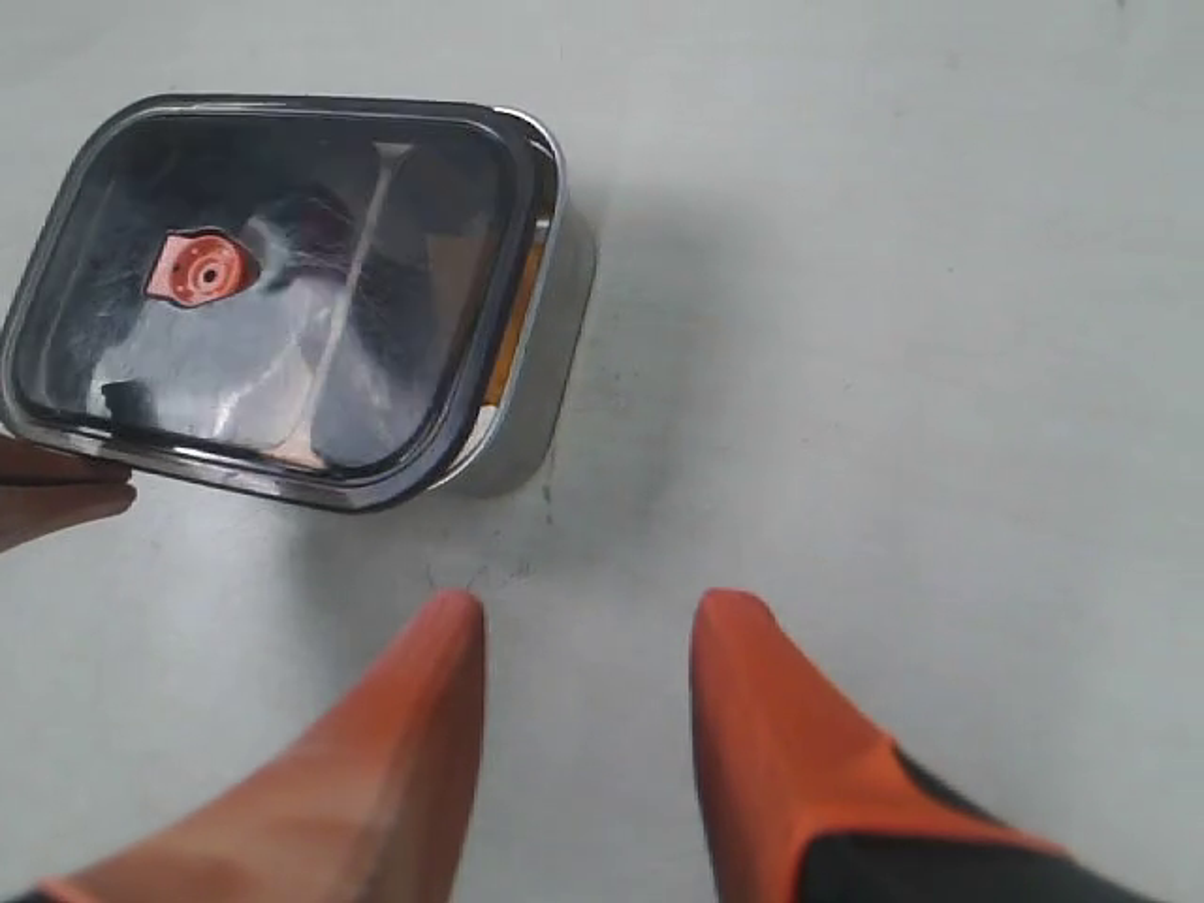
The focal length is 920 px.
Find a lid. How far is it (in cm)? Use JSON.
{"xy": [266, 300], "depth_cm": 32.0}
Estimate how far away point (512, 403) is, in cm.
31.2
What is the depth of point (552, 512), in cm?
35.6
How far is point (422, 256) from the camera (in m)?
0.304
